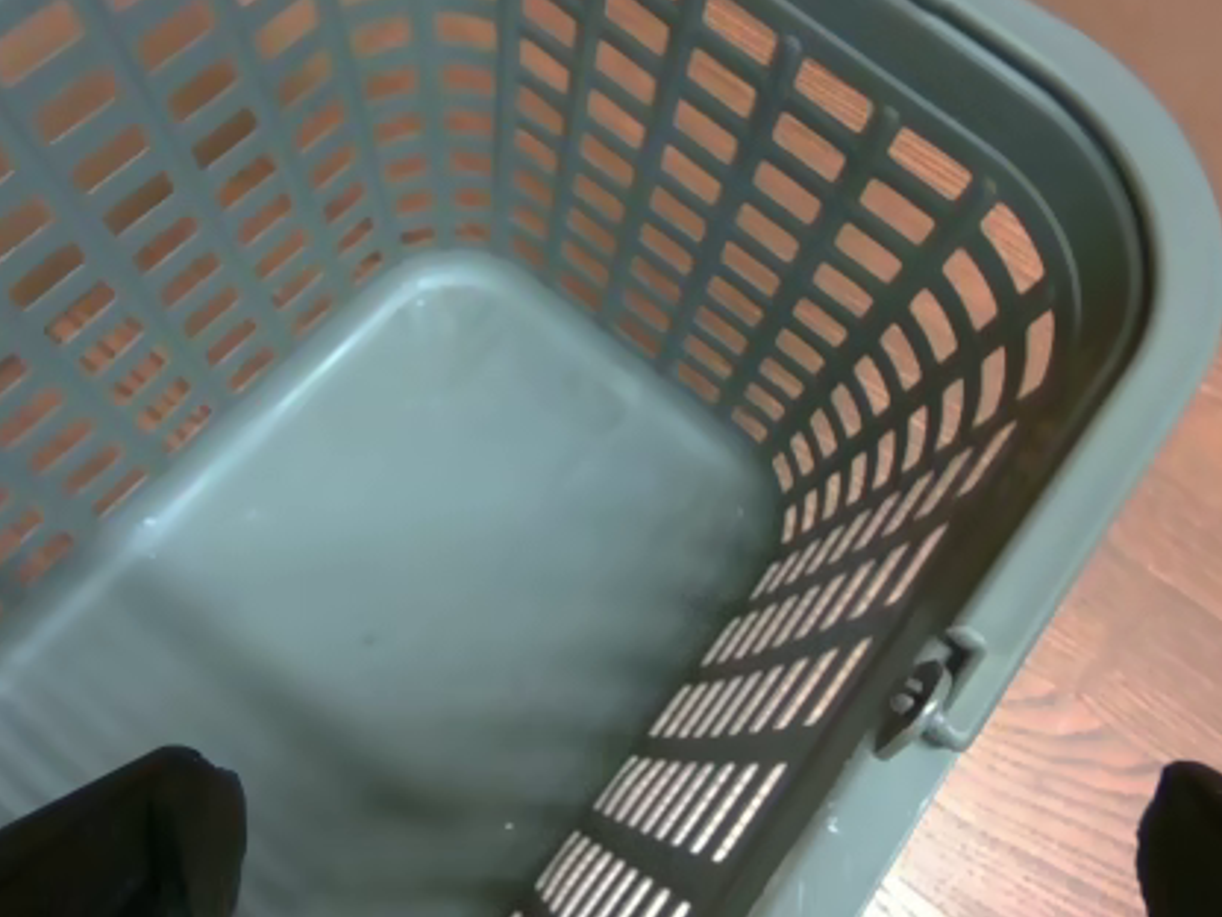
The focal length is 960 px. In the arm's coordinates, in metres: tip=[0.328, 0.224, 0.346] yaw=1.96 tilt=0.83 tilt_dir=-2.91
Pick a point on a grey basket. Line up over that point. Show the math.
Grey basket: pixel (1120, 263)
Where the gripper would land: (539, 820)
Error right in the picture ≈ 0.121 m
Error up in the picture ≈ 0.127 m
Picture right, in the arm's axes = (cos(yaw), sin(yaw)) = (cos(1.96), sin(1.96)) = (-0.379, 0.925)
Picture up, in the arm's axes = (-sin(yaw), cos(yaw)) = (-0.925, -0.379)
Move = error right × picture right + error up × picture up = 0.121 × (-0.379, 0.925) + 0.127 × (-0.925, -0.379) = (-0.163, 0.064) m
New position = tip + move = (0.328, 0.224) + (-0.163, 0.064) = (0.165, 0.288) m
Length of the move = √((-0.163)² + 0.064²) = 0.175 m
Lined up to begin with (within 0.02 m)? 0.175 ≥ 0.02, so no
